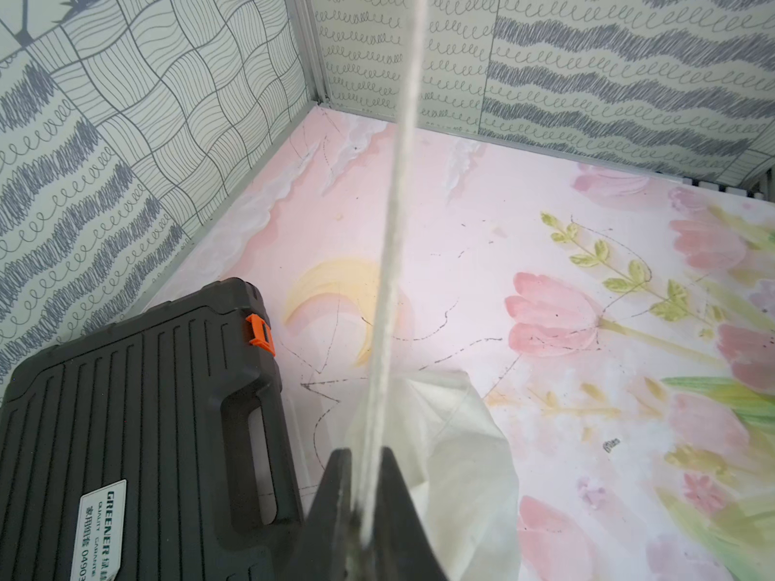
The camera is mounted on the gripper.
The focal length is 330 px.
Operator: Sideways adjustment for the black case at <133, 404>?
Robot: It comes to 22.0 centimetres to the left.
Operator: how far till the fingertips are even with the black case at <133, 404>
Robot: About 16.9 centimetres along the axis.
